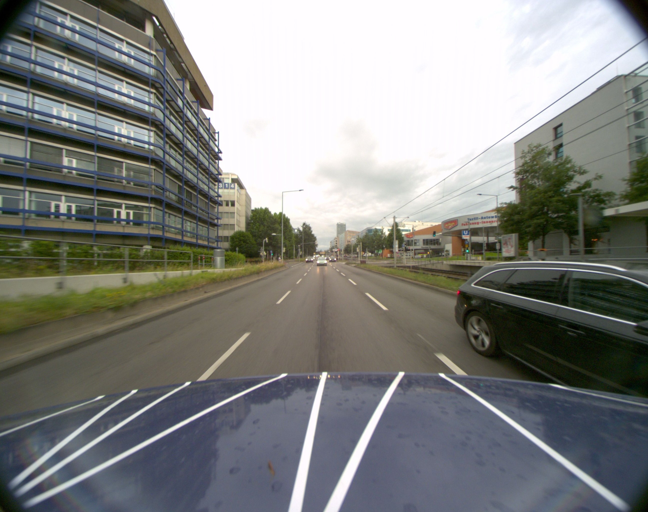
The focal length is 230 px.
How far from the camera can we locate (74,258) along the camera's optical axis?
1150cm

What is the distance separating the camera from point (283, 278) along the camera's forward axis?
1831 centimetres

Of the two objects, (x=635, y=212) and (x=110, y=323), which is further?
(x=635, y=212)

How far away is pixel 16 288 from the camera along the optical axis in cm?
544

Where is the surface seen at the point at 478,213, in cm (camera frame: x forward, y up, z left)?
(7831, 1556, -5289)

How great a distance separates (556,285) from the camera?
3.04 metres

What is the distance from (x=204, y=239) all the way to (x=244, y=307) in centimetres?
2985

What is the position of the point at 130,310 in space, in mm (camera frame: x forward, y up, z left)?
(6231, -1415, 5328)

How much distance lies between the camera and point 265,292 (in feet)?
37.3

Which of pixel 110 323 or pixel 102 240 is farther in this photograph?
pixel 102 240

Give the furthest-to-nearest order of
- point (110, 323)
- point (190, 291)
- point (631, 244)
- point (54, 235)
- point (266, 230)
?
point (266, 230) > point (631, 244) > point (54, 235) > point (190, 291) > point (110, 323)

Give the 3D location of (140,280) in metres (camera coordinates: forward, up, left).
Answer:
(9.01, -0.89, 7.31)

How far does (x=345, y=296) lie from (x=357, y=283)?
4.52 meters

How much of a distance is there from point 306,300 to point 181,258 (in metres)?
15.2

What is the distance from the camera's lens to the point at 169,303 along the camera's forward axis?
7881 millimetres

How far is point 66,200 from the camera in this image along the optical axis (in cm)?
1864

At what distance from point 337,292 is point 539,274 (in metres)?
7.81

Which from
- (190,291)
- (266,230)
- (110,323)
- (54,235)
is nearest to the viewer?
(110,323)

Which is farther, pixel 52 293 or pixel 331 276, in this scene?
pixel 331 276

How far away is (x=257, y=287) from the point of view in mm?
13325

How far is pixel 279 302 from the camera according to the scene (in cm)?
867

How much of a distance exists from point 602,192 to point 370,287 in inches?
1434

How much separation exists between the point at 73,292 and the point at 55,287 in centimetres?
47
